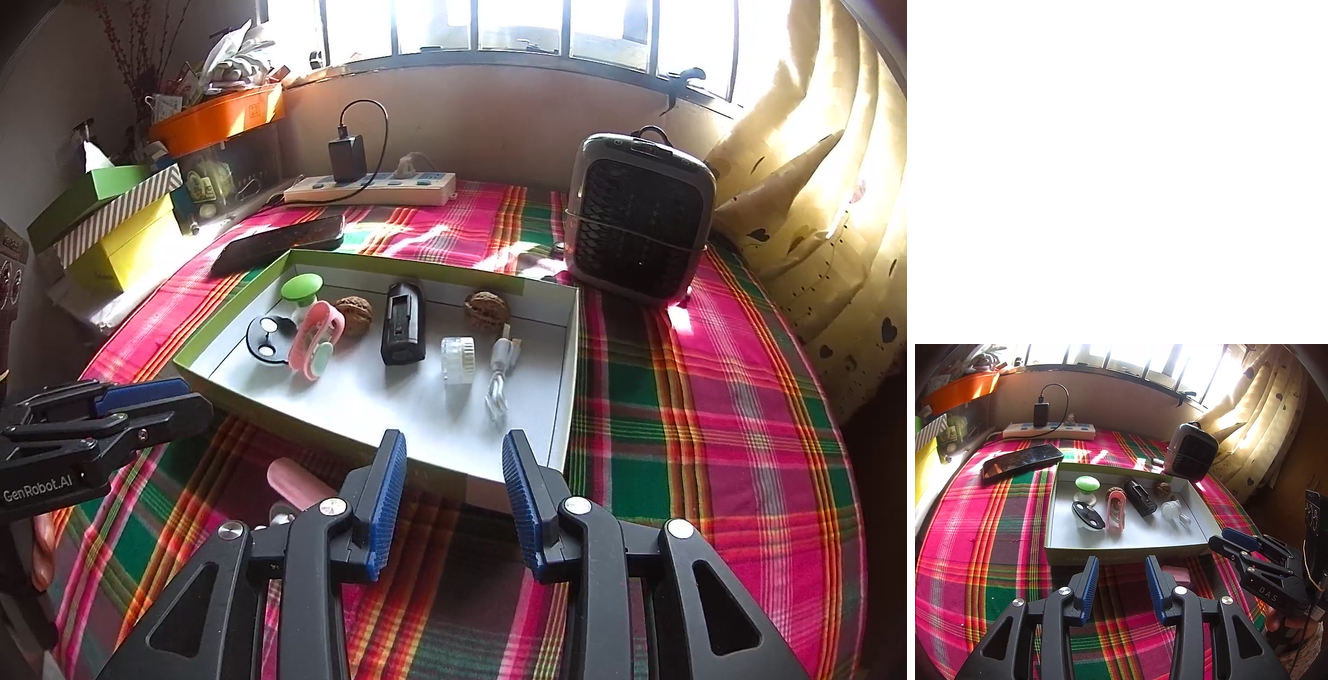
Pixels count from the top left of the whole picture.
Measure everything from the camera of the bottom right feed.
Before I go further, how long is the black cartridge-shaped block seen at [1140, 497]? 0.06 meters
Hey, how wide's the black cartridge-shaped block seen at [1140, 497]? 0.03 meters
How far apart, point to point, are the shallow white box seen at [1059, 488] and the phone seen at [1022, 460]? 0.11 meters
Tell me the distance from the viewpoint to the shallow white box seen at [1059, 488]. 0.22 meters
The small heater seen at [1192, 453] and the plaid-covered desk seen at [992, 551]: which of them is farther from the lens? the small heater
